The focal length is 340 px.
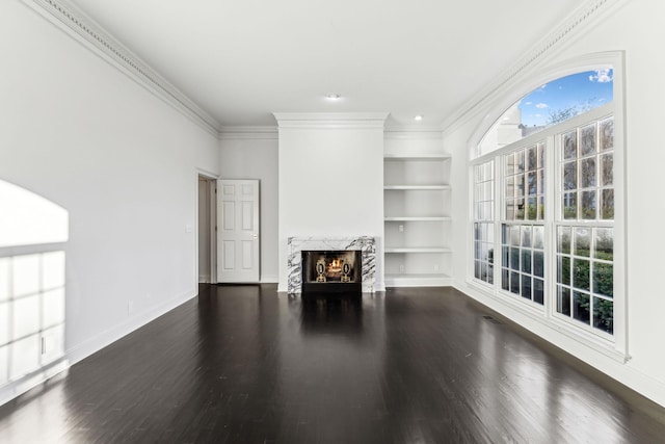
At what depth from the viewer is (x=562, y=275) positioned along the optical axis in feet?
11.4

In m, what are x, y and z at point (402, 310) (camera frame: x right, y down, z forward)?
(0.99, 1.25, 4.84)

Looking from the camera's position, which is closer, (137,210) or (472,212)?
(137,210)

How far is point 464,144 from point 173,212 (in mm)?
4776

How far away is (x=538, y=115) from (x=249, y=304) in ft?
15.0

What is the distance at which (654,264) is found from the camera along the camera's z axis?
241cm

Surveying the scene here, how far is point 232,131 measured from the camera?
266 inches

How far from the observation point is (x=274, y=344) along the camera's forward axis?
3.51m

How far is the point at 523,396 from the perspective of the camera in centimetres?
247

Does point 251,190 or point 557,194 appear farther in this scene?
point 251,190

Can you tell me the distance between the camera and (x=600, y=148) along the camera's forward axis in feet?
9.77

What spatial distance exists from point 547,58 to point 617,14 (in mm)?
878

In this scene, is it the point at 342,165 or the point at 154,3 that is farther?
the point at 342,165

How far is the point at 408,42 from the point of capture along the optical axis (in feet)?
11.6

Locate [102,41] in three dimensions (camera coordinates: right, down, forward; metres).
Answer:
(-2.27, -1.78, 3.37)

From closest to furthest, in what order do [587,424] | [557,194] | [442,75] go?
[587,424] < [557,194] < [442,75]

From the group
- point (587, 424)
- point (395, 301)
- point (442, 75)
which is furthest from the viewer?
point (395, 301)

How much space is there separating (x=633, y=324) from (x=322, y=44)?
3.68 metres

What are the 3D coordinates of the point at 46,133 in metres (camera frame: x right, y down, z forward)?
(-2.30, -0.71, 2.75)

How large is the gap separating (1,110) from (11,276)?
1.17 metres

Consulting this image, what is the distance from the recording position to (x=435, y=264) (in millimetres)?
6816

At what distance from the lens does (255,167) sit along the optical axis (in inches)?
267

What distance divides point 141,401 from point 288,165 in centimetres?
429
